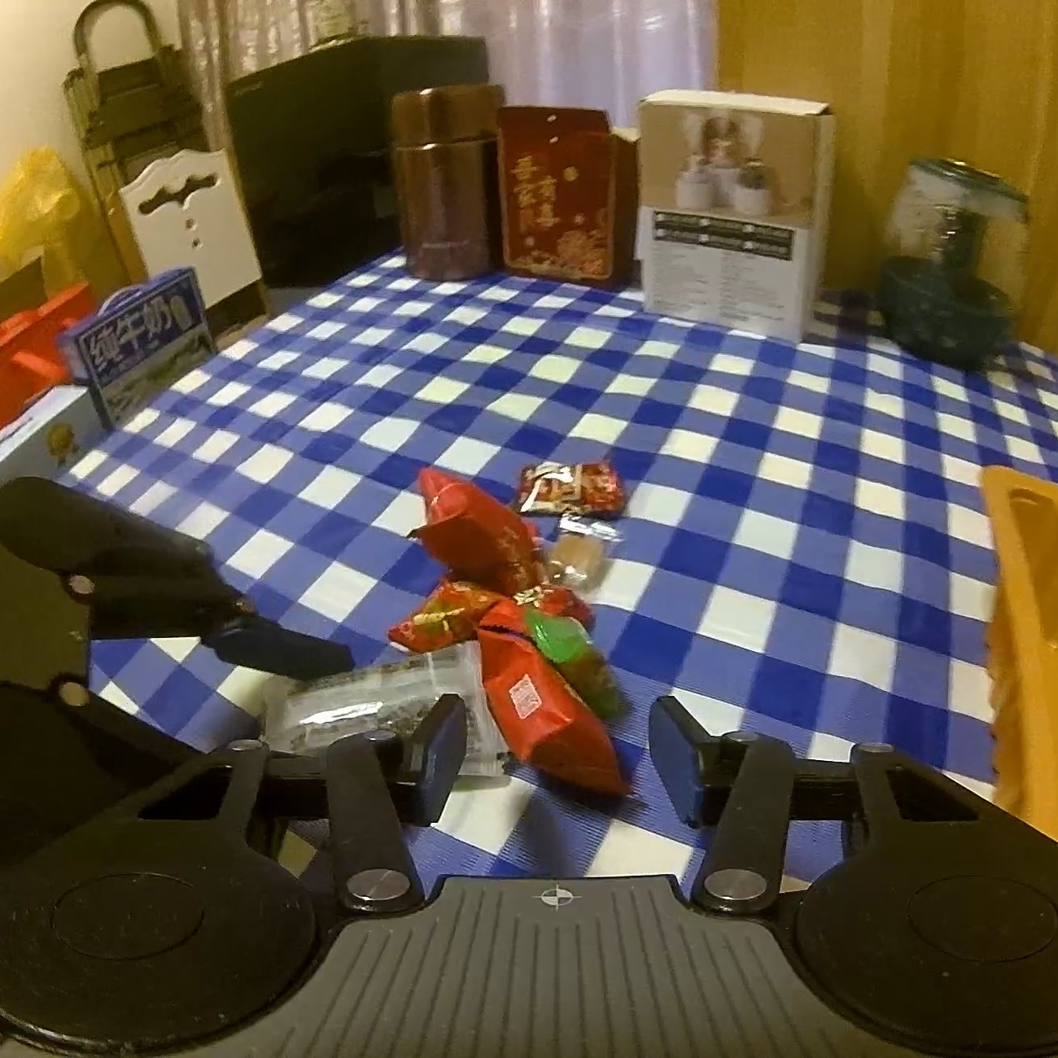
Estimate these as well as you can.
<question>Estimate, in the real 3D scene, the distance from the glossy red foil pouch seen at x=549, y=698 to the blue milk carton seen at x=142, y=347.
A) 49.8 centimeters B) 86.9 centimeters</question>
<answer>B) 86.9 centimeters</answer>
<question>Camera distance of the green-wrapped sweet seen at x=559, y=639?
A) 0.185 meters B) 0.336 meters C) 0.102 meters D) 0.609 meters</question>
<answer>A) 0.185 meters</answer>
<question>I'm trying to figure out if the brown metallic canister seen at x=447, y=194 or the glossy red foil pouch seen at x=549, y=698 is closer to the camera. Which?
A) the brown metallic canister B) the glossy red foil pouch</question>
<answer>B) the glossy red foil pouch</answer>
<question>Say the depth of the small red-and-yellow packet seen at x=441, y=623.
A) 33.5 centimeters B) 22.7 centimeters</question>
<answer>B) 22.7 centimeters</answer>
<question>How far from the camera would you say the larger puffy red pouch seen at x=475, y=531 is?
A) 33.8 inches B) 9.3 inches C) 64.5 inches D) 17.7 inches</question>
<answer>B) 9.3 inches</answer>
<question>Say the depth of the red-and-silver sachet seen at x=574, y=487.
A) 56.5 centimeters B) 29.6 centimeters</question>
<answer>B) 29.6 centimeters</answer>
